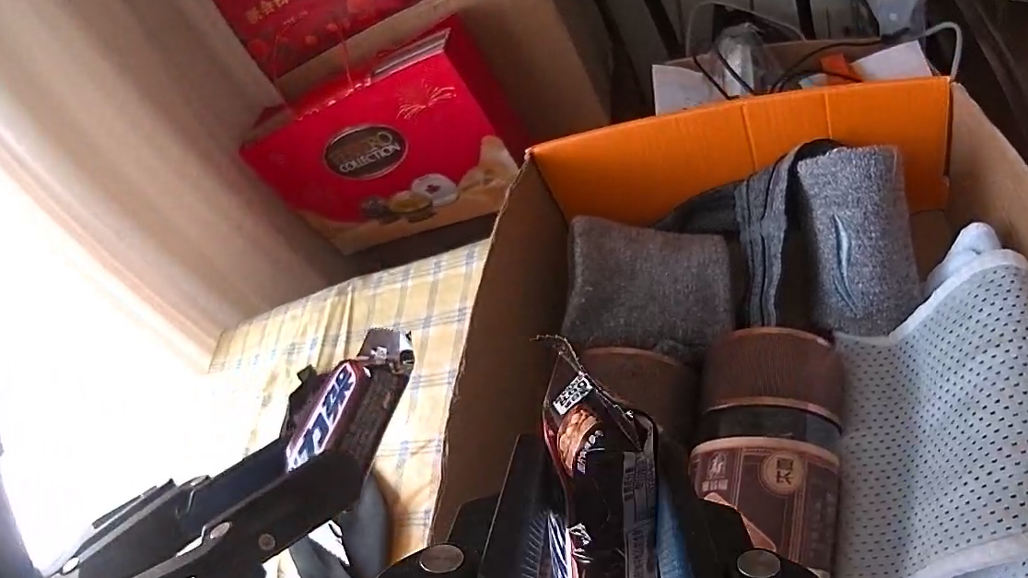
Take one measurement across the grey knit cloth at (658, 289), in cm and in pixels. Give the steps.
Physical size ≈ 8.1 cm
Edge pixels: (570, 280), (732, 297)
Apparent size = sqrt((732 - 570)^2 + (297 - 280)^2) = 163 px
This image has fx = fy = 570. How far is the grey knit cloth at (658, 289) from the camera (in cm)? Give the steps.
Depth = focal length * physical size / apparent size = 570 * 8.1 / 163 = 28.3 cm
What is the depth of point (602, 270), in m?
0.281
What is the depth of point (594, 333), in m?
0.275
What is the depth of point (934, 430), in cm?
18.3
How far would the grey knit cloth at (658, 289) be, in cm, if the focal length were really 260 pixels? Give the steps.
Depth = focal length * physical size / apparent size = 260 * 8.1 / 163 = 12.9 cm
